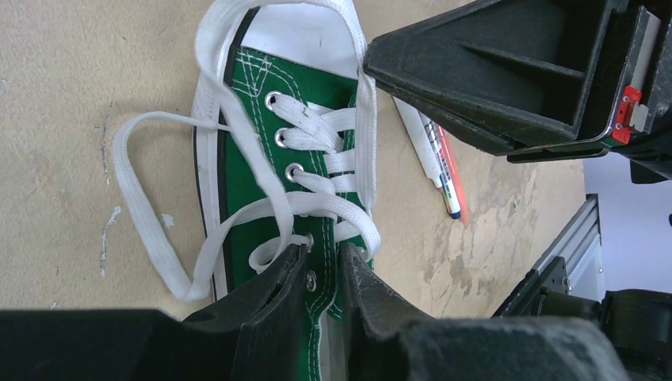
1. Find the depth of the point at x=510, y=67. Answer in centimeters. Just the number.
12.7
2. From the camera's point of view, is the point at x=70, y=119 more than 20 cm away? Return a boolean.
False
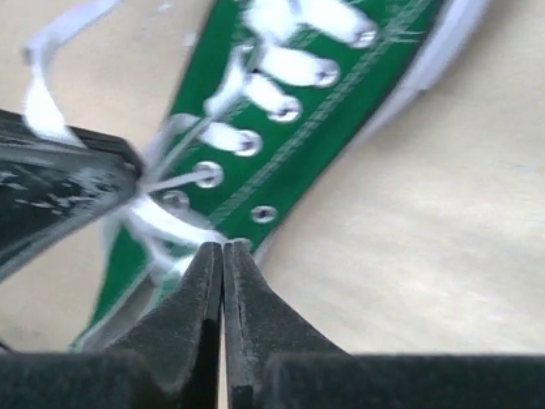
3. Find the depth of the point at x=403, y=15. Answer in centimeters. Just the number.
18.2
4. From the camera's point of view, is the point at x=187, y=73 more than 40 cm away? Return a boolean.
False
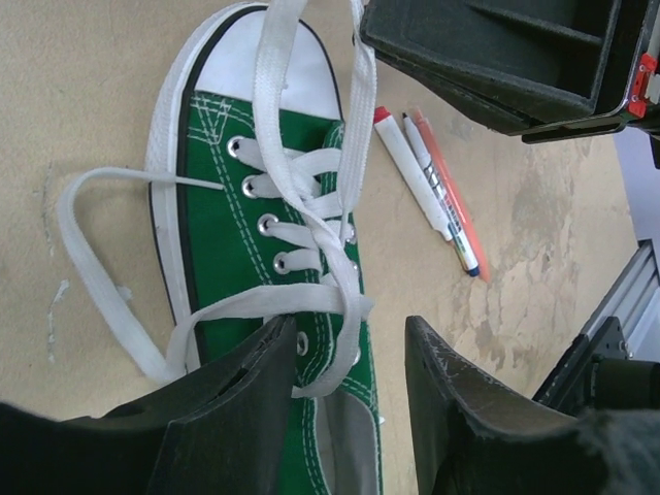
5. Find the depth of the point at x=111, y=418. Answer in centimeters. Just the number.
7.1
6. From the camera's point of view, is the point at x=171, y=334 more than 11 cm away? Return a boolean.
True
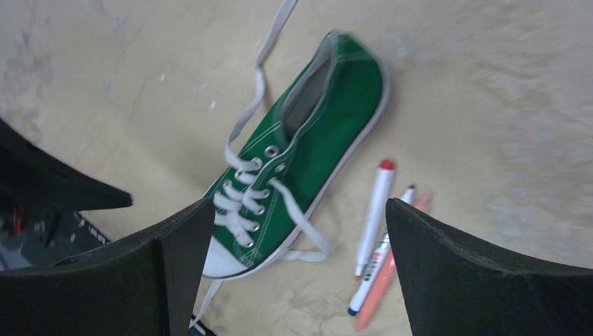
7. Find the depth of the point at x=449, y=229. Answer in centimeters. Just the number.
10.2
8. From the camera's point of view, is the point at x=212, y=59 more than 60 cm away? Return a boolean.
False
